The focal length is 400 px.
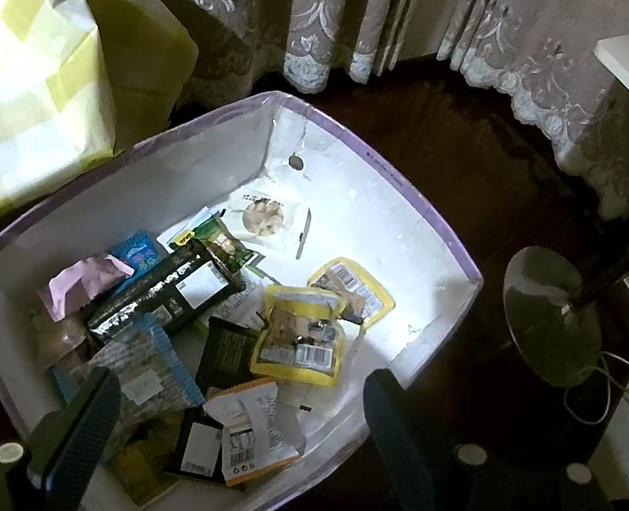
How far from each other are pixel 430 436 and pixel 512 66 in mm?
1522

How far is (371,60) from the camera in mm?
1099

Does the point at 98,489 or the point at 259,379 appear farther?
the point at 259,379

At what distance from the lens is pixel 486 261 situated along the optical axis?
1.106 m

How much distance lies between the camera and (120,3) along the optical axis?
0.334 meters

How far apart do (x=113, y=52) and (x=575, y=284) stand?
131.2cm

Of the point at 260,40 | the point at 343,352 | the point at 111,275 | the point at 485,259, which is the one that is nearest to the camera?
the point at 111,275

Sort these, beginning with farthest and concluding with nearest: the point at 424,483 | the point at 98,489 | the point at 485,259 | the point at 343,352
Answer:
1. the point at 485,259
2. the point at 343,352
3. the point at 98,489
4. the point at 424,483

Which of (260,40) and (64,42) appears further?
(260,40)

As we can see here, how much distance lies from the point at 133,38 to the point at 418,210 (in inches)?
14.34

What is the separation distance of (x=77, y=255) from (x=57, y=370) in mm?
104

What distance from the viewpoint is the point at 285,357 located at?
0.321 metres

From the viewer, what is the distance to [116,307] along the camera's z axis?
29.0 centimetres

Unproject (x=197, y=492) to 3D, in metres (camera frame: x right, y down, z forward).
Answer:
(-0.083, 0.183, 0.261)

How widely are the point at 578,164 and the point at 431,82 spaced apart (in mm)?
654

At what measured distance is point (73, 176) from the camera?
0.237 meters

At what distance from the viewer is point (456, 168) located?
125.8 cm

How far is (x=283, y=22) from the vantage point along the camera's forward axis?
2.974 feet

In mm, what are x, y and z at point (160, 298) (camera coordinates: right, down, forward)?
(-124, 34, 306)

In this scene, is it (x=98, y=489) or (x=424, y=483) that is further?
(x=98, y=489)

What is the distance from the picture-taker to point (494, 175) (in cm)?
129.3

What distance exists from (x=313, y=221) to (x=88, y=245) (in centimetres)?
21.8

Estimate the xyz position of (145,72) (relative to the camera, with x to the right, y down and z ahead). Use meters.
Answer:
(-0.201, -0.232, 0.432)
